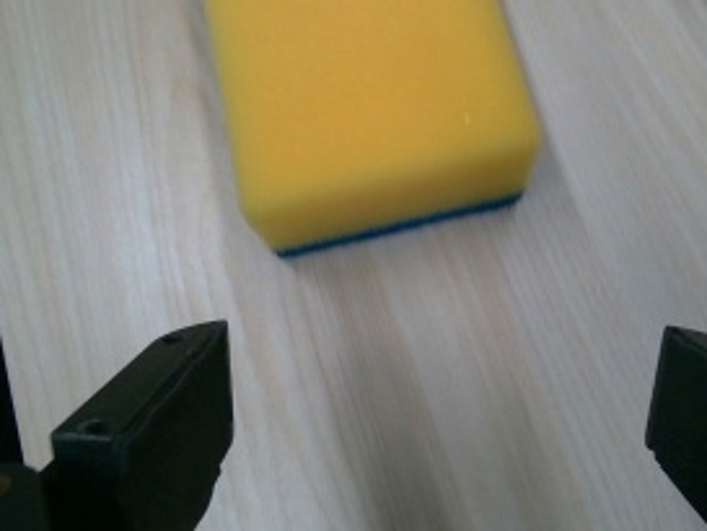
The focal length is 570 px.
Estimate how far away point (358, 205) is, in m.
0.13
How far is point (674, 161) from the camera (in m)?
0.15
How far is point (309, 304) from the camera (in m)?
0.15
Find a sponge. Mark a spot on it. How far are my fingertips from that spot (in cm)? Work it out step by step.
Where the fingertips would meet: at (429, 343), depth: about 11.2 cm
Sponge: at (369, 110), depth: about 12.7 cm
Forward = object depth - fingertip depth = 12.7 - 11.2 = 1.5 cm
Right of the fingertips: about -1.2 cm
Down from the fingertips: about -5.2 cm
Straight-line distance = sqrt(forward^2 + right^2 + down^2) = sqrt(1.5^2 + (-1.2)^2 + (-5.2)^2) = 5.5 cm
